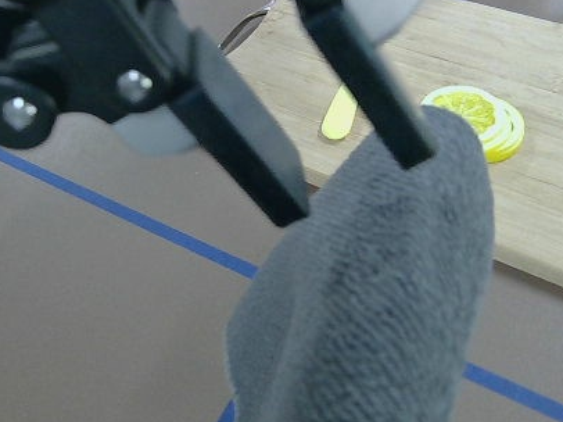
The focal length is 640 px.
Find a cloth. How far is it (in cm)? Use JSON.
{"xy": [348, 329], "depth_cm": 15.9}
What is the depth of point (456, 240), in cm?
17.9
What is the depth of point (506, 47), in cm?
52.8
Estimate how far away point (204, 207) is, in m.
0.474
